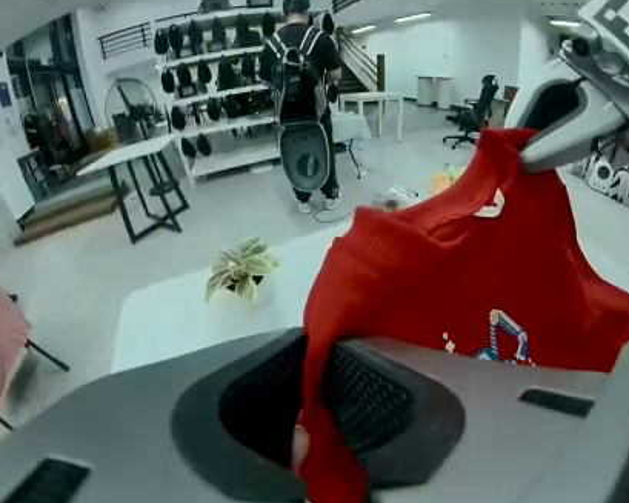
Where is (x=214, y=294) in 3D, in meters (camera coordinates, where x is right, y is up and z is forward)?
(-0.144, -0.065, 0.325)

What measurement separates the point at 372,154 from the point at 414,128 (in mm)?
1787

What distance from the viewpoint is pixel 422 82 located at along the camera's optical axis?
4.54 metres

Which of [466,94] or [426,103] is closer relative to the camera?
[466,94]

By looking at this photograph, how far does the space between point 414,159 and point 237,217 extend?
2352 millimetres

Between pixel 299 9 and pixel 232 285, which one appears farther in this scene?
pixel 299 9

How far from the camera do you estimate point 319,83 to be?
1.17 meters

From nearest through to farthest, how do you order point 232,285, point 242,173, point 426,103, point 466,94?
point 232,285
point 242,173
point 466,94
point 426,103

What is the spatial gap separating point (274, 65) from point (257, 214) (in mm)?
1241

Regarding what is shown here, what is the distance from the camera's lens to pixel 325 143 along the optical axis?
1422 mm

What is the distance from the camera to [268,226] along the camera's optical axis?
188.0 centimetres

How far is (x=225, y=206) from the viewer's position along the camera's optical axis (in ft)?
7.13

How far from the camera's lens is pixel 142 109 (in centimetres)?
198.8

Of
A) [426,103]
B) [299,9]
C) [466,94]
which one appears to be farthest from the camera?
[426,103]

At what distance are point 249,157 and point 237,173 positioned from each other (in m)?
0.27

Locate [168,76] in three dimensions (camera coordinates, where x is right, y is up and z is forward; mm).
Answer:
(-1514, 1725, 1701)

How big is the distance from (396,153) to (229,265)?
129.32 inches

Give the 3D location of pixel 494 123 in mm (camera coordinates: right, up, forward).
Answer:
(3610, 2395, 3447)

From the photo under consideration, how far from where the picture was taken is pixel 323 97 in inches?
48.25

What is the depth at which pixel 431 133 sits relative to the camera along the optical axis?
364.0 cm

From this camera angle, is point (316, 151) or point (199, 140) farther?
point (199, 140)

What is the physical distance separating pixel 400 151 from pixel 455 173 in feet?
10.00

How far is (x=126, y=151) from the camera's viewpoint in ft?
4.96
